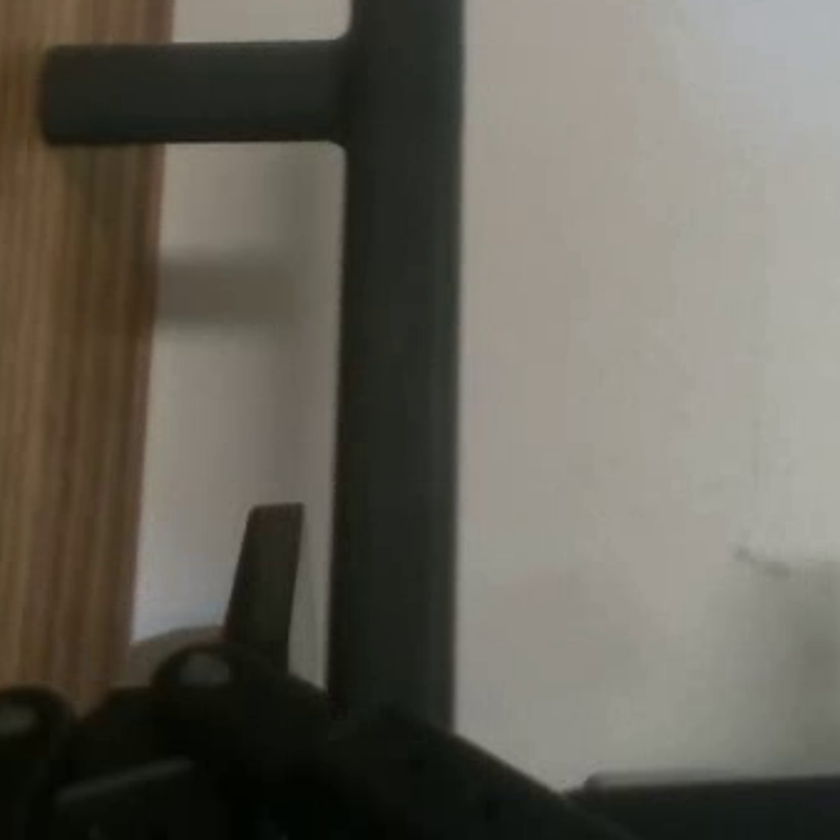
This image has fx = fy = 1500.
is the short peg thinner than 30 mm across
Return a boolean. True
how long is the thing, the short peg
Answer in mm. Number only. 40
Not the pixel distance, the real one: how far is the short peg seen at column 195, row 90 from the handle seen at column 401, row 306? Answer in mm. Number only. 42
